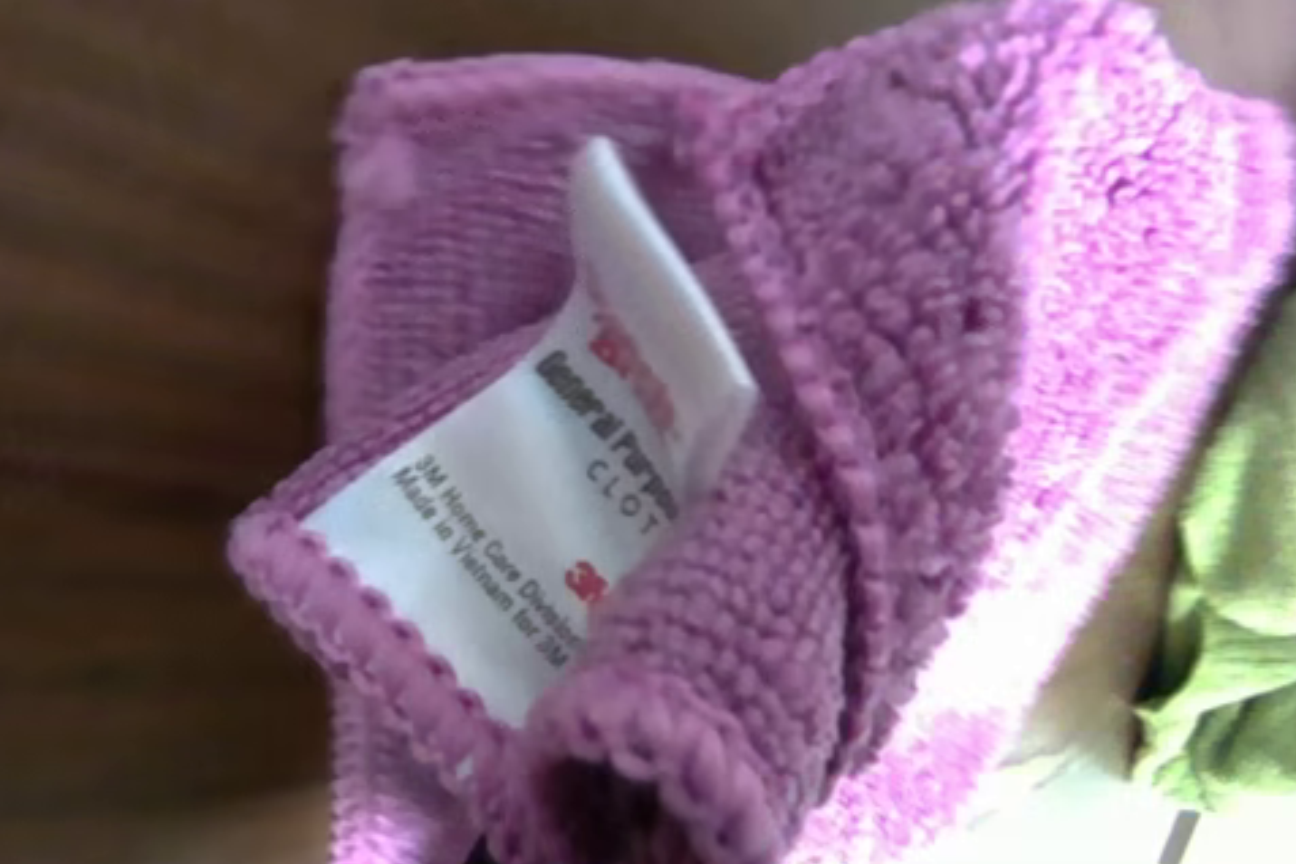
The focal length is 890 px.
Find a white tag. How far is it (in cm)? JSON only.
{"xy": [506, 517], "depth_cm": 7.7}
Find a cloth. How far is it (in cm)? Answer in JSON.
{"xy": [982, 210], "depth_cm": 7.0}
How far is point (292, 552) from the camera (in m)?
0.071
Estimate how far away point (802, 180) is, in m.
0.074
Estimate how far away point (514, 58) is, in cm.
7.8
